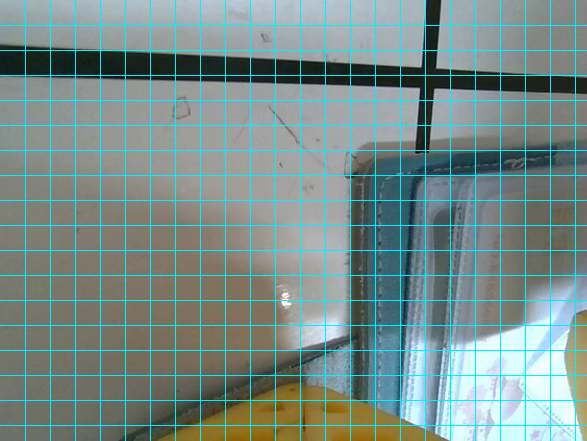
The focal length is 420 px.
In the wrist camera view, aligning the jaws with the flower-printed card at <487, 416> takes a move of 50 mm right and 16 mm down.
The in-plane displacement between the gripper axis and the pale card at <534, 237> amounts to 55 mm right and 33 mm up.
